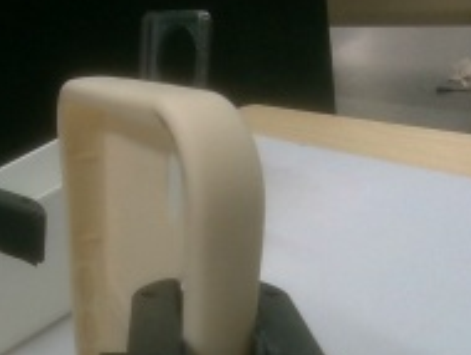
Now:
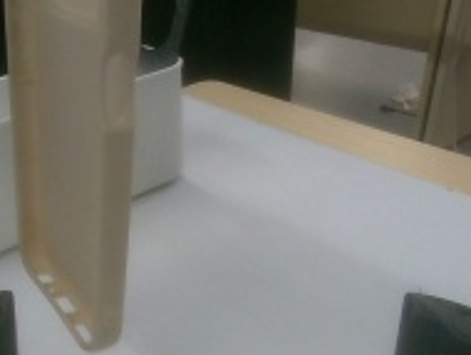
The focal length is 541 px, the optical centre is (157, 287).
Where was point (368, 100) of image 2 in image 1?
[421, 85]
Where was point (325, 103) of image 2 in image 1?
[376, 95]
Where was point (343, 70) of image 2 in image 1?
[390, 59]
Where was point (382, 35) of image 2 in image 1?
[426, 17]
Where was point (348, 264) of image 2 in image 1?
[416, 289]
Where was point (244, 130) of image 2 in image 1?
[287, 155]
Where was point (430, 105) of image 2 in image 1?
out of view
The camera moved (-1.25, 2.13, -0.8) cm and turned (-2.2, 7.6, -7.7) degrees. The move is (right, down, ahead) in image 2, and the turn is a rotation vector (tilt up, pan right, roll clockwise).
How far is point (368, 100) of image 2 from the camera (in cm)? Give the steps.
In image 1: (421, 85)
Lens distortion: small
Corrected for the turn = (421, 85) rotated by (2.2, -7.6, 7.7) degrees = (365, 104)
Shift in y = 104 - 100 = 4 px, too small to triangulate
Depth by eye ≈ 225.7 cm
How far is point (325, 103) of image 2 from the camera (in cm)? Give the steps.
In image 1: (376, 95)
Lens distortion: small
Corrected for the turn = (376, 95) rotated by (2.2, -7.6, 7.7) degrees = (323, 106)
Shift in y = 106 - 103 = 3 px, too small to triangulate
Depth by eye ≈ 229.9 cm
